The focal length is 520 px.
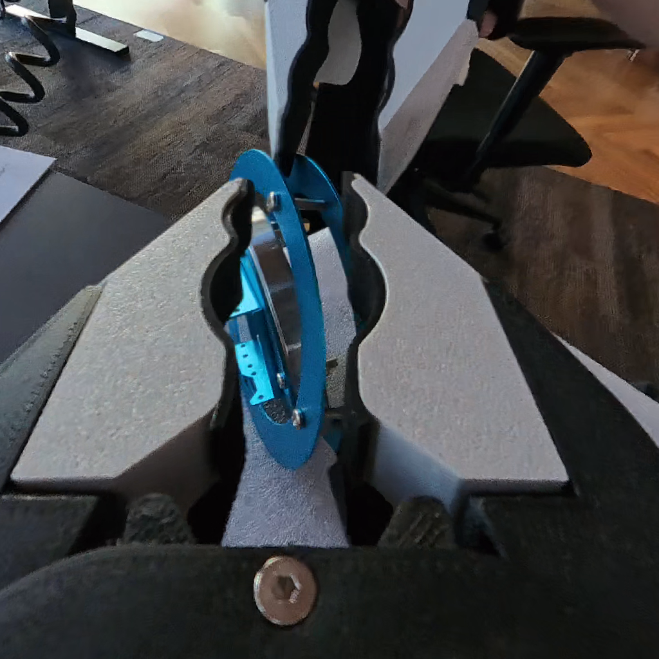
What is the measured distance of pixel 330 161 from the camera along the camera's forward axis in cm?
27.2

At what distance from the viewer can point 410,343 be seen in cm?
8.5

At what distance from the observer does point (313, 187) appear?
0.182 m

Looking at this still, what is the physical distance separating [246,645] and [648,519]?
0.153ft

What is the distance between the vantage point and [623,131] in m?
2.216

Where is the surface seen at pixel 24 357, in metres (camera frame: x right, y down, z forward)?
(-0.048, 0.003, 0.080)

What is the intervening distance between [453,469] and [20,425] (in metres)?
0.057

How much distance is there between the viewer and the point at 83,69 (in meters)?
1.688

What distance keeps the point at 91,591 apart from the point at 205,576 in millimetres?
11

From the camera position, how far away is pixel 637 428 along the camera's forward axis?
0.248 ft

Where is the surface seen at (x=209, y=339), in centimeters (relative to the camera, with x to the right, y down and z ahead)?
(-2.0, 0.0, 8.4)

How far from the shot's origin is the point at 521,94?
2.736 ft

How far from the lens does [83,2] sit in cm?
204.9

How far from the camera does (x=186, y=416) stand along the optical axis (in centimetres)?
7.4

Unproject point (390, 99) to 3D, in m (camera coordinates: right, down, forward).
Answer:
(0.021, -0.079, 0.164)
